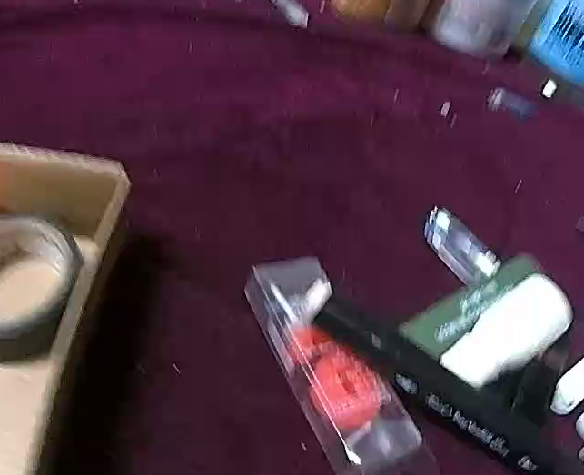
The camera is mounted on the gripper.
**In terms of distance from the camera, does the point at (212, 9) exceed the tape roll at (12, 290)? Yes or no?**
yes

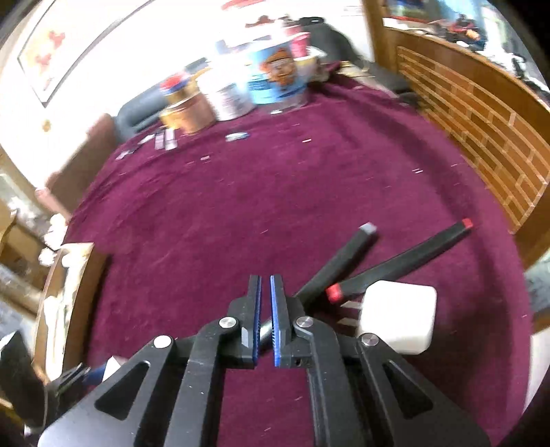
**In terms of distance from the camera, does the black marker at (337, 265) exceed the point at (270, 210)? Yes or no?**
no

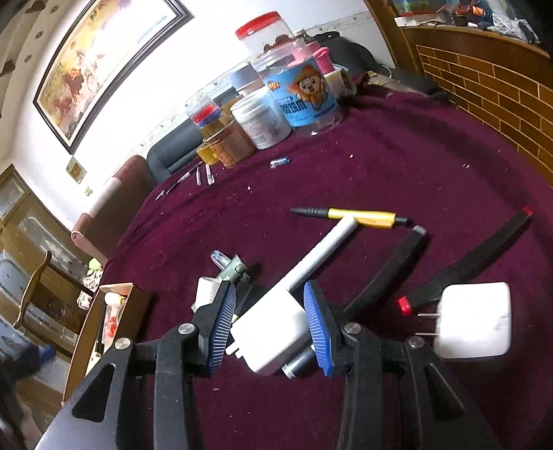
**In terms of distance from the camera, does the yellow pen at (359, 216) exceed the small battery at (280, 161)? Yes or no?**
no

